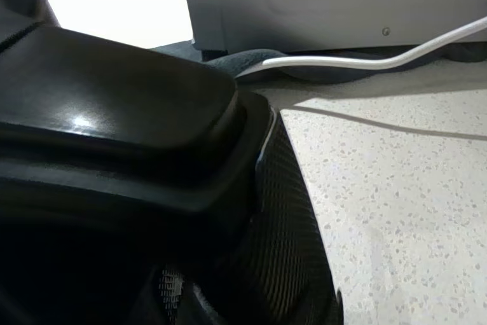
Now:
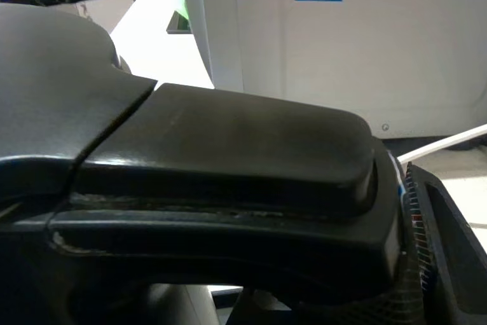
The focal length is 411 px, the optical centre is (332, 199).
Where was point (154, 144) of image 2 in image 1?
on the gripper
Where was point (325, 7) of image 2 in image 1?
out of view
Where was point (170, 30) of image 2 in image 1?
out of view
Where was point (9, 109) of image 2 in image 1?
out of view
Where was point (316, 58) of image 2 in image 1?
out of view
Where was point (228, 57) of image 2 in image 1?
out of view
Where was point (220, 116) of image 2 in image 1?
on the gripper
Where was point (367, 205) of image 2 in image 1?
on the gripper
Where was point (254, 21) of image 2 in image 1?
out of view
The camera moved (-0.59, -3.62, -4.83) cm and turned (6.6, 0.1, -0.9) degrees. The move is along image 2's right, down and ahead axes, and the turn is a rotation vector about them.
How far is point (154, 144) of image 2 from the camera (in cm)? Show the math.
In image 1: it moves with the camera, so can't triangulate
Estimated depth ~ 6.2 cm
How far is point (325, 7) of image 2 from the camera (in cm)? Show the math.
In image 1: out of view, so can't triangulate
Estimated depth ~ 37.5 cm
